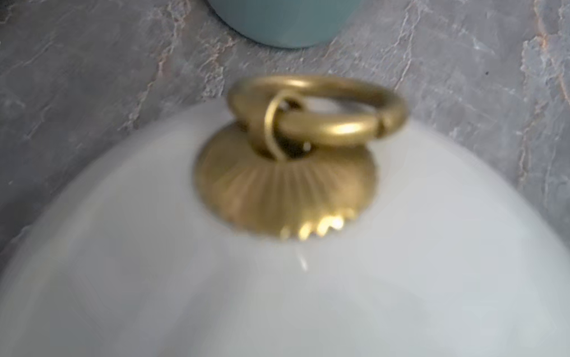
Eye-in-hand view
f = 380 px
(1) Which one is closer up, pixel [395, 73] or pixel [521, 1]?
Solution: Pixel [395, 73]
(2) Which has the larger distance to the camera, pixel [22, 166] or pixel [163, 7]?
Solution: Pixel [163, 7]
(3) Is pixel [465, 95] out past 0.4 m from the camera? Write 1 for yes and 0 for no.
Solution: 0
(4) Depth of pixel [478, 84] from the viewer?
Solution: 0.172 m
